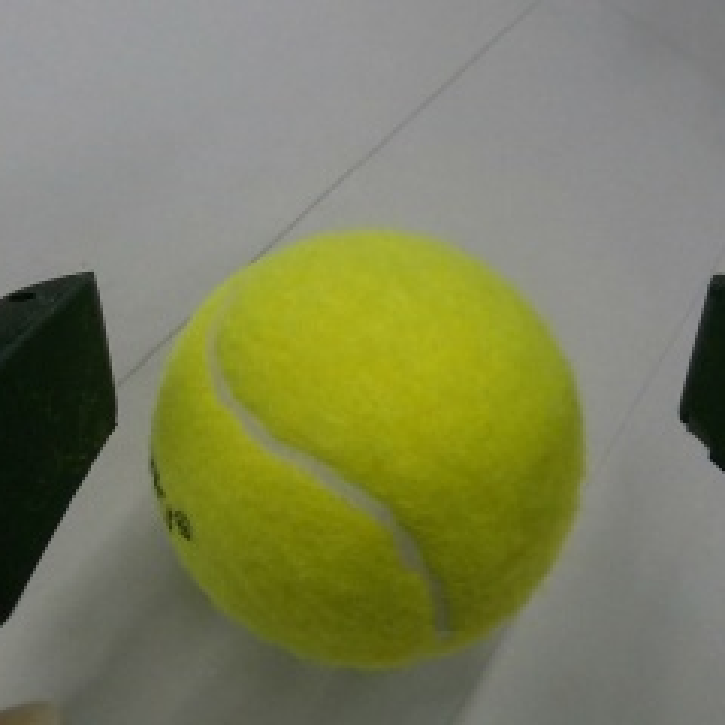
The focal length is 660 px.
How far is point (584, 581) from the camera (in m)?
0.136
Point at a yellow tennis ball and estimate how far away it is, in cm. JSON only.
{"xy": [367, 448], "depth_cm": 7.5}
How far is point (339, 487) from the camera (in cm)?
7.5
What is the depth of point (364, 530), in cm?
7.6
